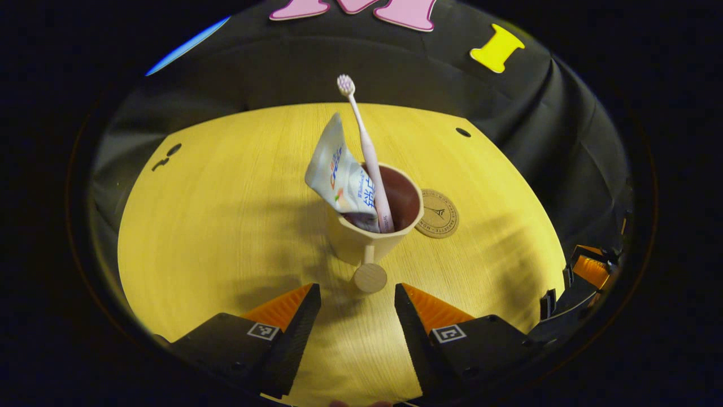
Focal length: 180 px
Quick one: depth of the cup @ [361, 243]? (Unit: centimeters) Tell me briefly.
Approximately 13.2 cm.
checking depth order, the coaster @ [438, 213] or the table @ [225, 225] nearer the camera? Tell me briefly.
The table is in front.
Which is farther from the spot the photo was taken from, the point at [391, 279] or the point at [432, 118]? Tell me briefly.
It would be the point at [432, 118].
